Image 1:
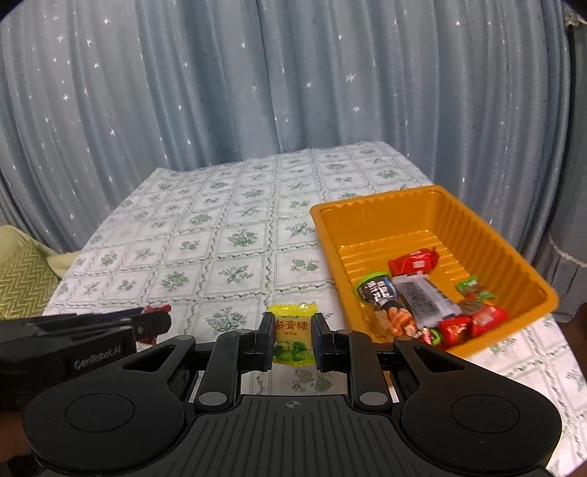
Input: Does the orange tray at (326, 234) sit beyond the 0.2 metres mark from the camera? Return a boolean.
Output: True
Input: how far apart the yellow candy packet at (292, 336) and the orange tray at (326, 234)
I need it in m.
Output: 0.209 metres
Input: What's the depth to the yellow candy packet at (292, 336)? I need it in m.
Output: 0.132 metres
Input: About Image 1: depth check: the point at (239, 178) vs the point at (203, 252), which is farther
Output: The point at (239, 178)
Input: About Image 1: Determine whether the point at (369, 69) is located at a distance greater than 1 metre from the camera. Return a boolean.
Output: False
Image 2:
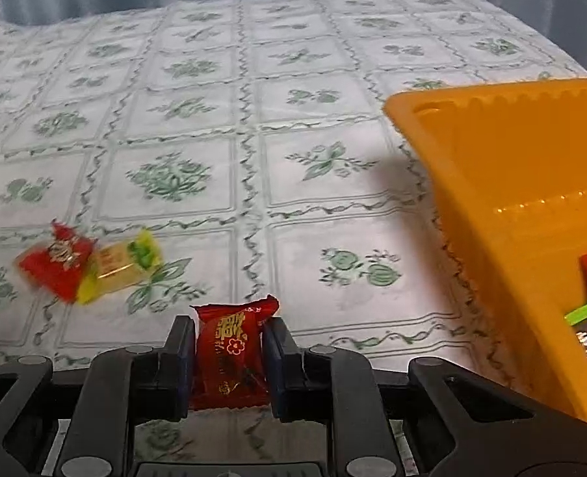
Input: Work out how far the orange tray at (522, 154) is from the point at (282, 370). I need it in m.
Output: 0.211 metres
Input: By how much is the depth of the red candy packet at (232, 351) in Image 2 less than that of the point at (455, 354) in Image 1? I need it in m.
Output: 0.046 metres
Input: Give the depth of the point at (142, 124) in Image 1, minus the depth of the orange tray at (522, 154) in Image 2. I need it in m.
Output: 0.518 metres
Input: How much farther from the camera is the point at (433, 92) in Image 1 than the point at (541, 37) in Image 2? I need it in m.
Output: 0.278 metres
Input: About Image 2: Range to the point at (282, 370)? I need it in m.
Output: 0.101 metres
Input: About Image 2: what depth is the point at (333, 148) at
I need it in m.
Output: 0.309 metres
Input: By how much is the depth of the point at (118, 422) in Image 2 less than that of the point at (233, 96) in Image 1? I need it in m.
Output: 0.654 metres
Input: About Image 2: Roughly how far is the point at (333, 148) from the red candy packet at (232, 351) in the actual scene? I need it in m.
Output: 0.204 metres
